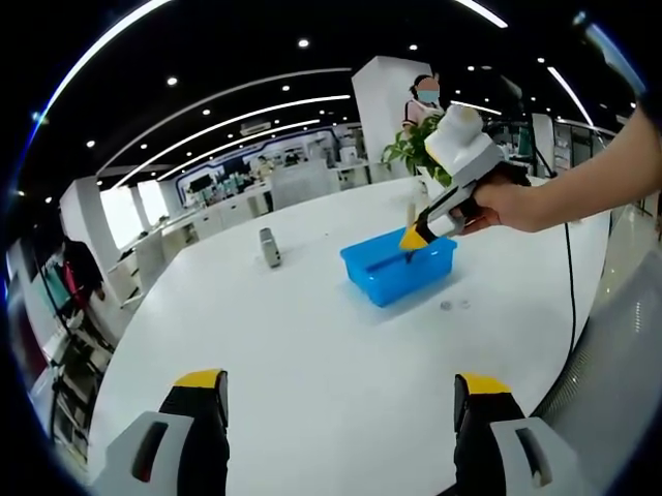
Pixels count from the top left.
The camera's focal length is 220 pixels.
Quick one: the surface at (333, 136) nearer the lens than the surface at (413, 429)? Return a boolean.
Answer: false
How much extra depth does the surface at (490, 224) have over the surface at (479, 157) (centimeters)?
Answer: 7.2 cm more distance.
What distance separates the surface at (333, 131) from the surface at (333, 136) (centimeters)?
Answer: Straight line: 13.8 cm.
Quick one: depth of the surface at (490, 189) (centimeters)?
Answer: Roughly 18.3 cm.
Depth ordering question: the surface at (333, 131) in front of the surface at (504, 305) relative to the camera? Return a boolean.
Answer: false
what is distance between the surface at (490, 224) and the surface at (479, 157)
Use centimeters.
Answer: Looks like 10.8 cm.
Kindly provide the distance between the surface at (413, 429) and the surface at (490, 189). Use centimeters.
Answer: My estimate is 25.3 cm.
